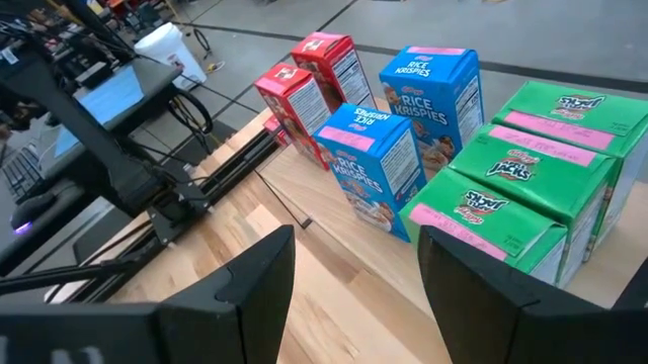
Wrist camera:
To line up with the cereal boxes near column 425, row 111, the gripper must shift right.
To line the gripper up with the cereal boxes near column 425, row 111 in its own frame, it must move 0.5 inches up.
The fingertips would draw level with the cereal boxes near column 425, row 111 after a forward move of 8.1 inches.
